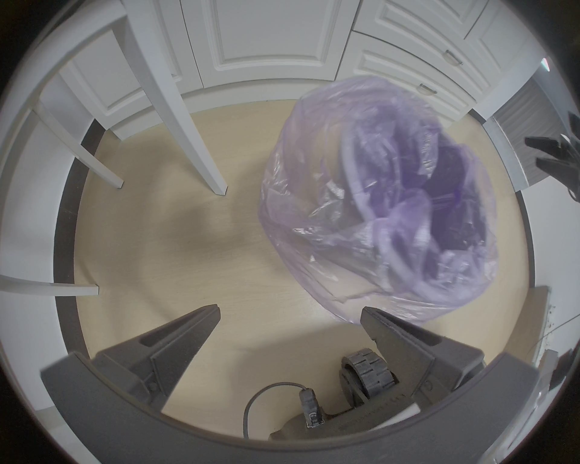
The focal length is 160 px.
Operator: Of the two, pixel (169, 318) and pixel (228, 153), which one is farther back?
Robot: The more distant is pixel (228, 153).
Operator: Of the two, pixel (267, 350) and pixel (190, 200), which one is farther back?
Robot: The more distant is pixel (190, 200).
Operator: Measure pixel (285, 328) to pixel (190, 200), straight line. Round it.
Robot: I'd say 14 inches.
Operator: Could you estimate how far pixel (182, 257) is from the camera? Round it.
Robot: 12 inches or so.
